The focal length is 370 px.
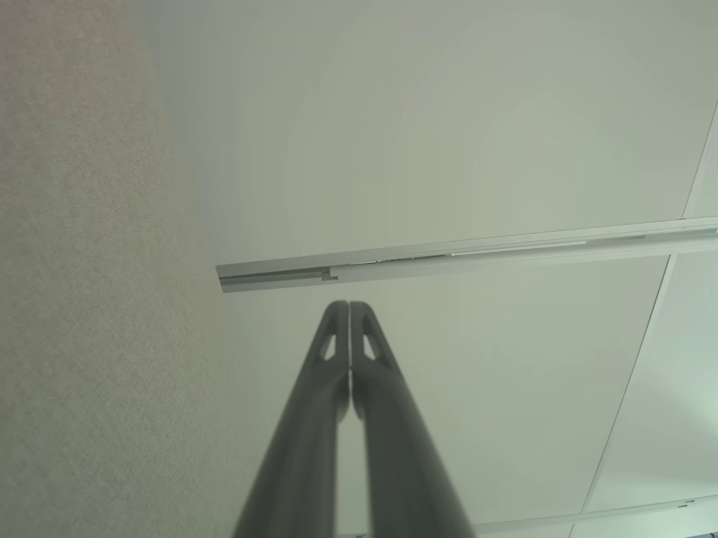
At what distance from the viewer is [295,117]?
529 mm

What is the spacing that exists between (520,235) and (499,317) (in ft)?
0.537

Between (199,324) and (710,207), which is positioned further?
(710,207)

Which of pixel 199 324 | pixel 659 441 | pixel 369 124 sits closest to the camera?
pixel 199 324

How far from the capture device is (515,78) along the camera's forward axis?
1.714 feet

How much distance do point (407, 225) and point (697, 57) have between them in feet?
1.552

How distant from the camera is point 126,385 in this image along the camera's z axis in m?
0.217

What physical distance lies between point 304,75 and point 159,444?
47.5cm

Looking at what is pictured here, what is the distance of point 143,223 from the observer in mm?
266

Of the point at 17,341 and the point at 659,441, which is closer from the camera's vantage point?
the point at 17,341

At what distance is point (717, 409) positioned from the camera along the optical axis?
0.806m

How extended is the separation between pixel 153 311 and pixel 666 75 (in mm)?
716

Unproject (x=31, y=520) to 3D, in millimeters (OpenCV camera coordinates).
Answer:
(-144, 110, 146)

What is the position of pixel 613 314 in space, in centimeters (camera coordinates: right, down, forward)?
(49.1, 8.7, 69.7)

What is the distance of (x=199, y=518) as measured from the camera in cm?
28.2

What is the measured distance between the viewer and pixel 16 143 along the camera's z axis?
165mm

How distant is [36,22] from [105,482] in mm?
250

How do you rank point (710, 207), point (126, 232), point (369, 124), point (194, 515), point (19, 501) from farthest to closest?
point (710, 207) → point (369, 124) → point (194, 515) → point (126, 232) → point (19, 501)

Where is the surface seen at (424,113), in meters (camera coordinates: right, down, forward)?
(0.096, -0.227, 0.543)

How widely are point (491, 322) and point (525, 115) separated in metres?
0.355

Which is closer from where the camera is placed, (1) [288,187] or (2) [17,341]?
(2) [17,341]

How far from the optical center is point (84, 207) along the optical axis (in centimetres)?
20.4

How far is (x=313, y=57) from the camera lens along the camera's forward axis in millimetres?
503
